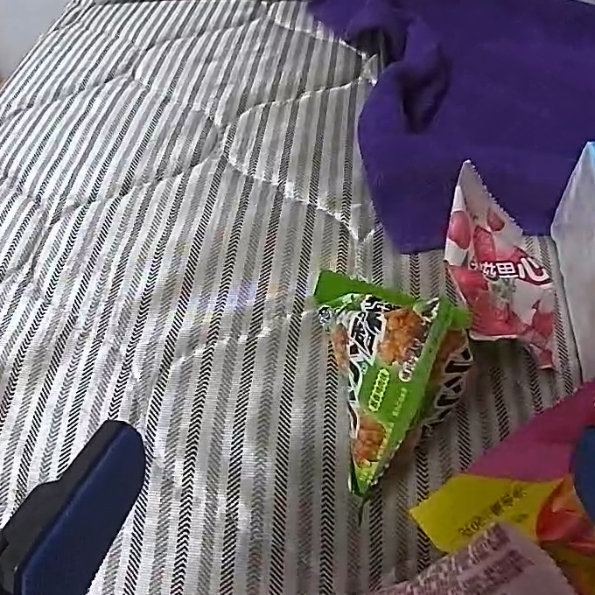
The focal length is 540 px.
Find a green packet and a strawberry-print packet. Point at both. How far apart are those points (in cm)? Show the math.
Green packet: at (396, 368), depth ~ 15.0 cm
Strawberry-print packet: at (501, 281), depth ~ 18.1 cm
Gap in the image plane ~ 4.5 cm
Depth gap = 18.1 - 15.0 = 3.1 cm
Straight-line distance = sqrt(gap in the image plane**2 + depth gap**2) = sqrt(4.5**2 + 3.1**2) = 5.5 cm
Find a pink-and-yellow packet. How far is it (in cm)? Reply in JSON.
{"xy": [554, 456], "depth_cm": 14.3}
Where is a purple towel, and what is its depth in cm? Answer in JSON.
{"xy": [545, 88], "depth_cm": 32.4}
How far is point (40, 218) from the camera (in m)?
0.234
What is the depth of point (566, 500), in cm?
12.7
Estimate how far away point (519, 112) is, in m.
0.303
